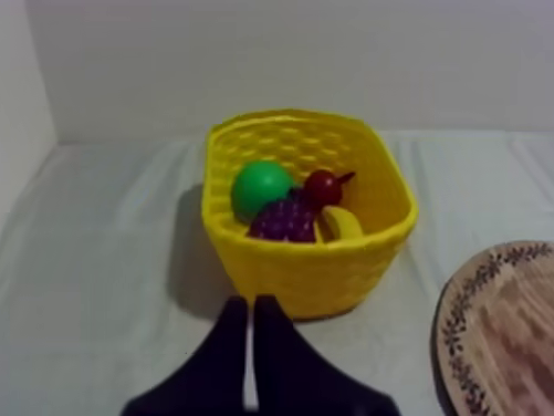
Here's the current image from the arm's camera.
Input: How far back from the lens is the smooth green fruit located at 261,186?
[A] 95 cm
[B] 48 cm
Output: [B]
Input: Is the banana located at 344,225 nearer to the camera than the surface at 437,105, or the other way round?
[A] the surface at 437,105
[B] the banana located at 344,225
Output: [B]
Input: How much extra depth does the plain pale wall located at 333,55 have over the small red fruit located at 322,185?
[A] 47 cm
[B] 13 cm
[C] 7 cm
[D] 25 cm
Output: [B]
Input: how much farther is the surface at 367,203 compared to the yellow basket located at 311,277
[A] 17 cm
[B] 6 cm
[C] 10 cm
Output: [C]
Input: Depth reading at the surface at 317,216?
[A] 30 cm
[B] 10 cm
[C] 51 cm
[D] 17 cm
Output: [C]
Input: Verify: the surface at 148,133 has smaller depth from the camera than the surface at 16,211.
[A] Yes
[B] No
Output: [B]
Input: The surface at 96,139 or the surface at 176,214, which one's closer?
[A] the surface at 176,214
[B] the surface at 96,139
Output: [A]
